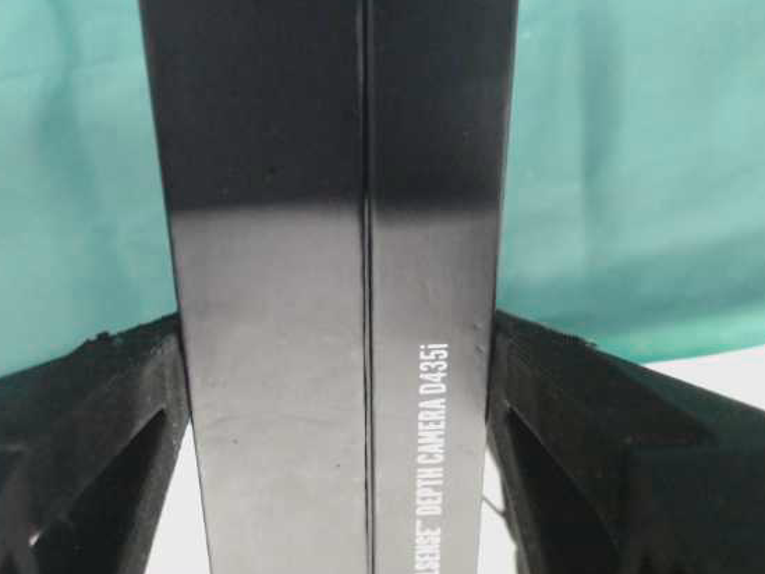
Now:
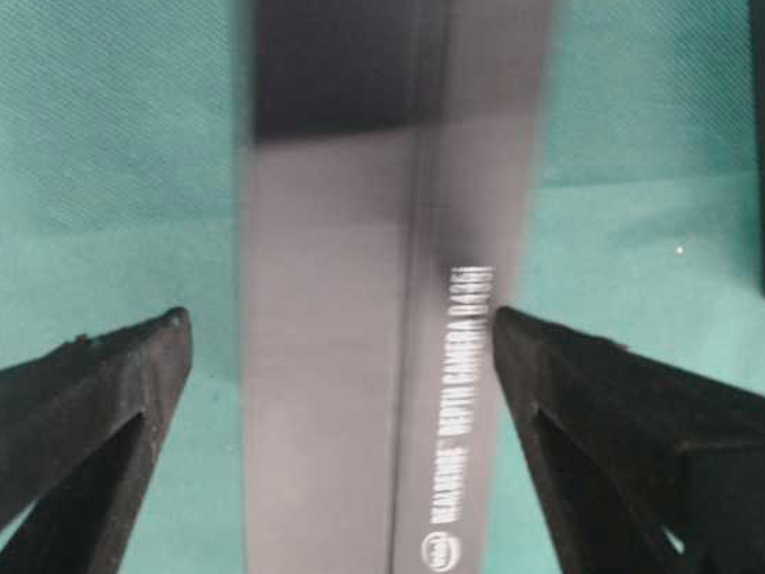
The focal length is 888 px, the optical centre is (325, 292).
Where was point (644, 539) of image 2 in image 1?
on the gripper
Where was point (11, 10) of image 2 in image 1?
out of view
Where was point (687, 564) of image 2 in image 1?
on the gripper
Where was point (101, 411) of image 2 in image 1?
on the gripper
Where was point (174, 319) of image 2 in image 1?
on the gripper
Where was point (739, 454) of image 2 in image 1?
on the gripper
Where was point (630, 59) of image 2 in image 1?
out of view
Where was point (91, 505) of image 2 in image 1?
on the gripper
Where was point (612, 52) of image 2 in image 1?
out of view
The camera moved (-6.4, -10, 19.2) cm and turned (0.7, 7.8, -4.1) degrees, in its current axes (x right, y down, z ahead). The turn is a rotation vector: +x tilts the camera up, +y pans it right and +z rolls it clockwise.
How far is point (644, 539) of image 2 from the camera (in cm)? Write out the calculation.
Same point in image 1: it moves with the camera, so can't triangulate
Depth ≈ 12.6 cm
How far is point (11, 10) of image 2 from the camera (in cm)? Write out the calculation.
Same point in image 1: out of view, so can't triangulate
Depth ≈ 20.4 cm
